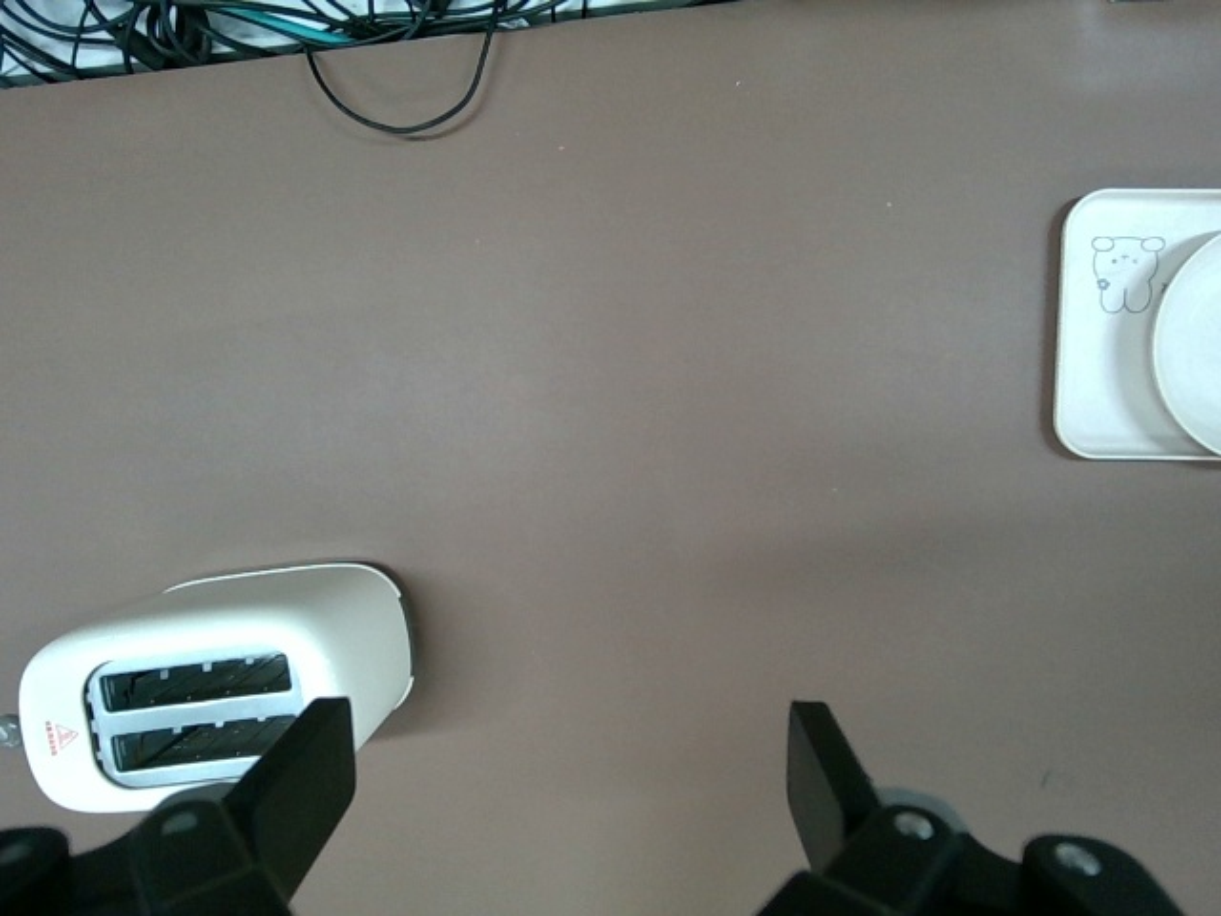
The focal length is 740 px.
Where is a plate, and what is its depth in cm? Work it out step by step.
Location: (1189, 315)
Edges: (1186, 260), (1186, 432)
Size in the image = 432 - 260 = 172 px
Actual size ~ 14.2 cm
Distance = focal length * actual size / size in the image = 740 * 14.2 / 172 = 61.1 cm
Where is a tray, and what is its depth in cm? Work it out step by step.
Location: (1130, 237)
Edges: (1137, 189), (1137, 458)
Size in the image = 458 - 189 = 269 px
Actual size ~ 22.3 cm
Distance = focal length * actual size / size in the image = 740 * 22.3 / 269 = 61.3 cm
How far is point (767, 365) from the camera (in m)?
0.622
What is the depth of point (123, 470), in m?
0.636
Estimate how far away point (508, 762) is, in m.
0.646
